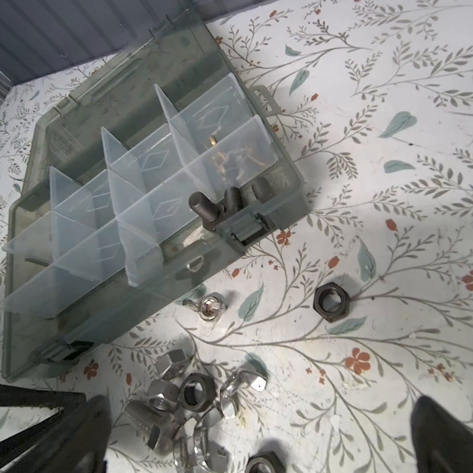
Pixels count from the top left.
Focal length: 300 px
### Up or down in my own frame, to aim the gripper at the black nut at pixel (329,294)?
down

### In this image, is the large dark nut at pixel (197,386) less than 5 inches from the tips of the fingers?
no

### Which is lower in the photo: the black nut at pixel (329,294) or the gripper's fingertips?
the gripper's fingertips

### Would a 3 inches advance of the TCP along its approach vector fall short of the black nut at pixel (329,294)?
yes

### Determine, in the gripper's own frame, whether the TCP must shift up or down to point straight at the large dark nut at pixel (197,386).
down

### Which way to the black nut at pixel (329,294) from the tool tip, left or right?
right

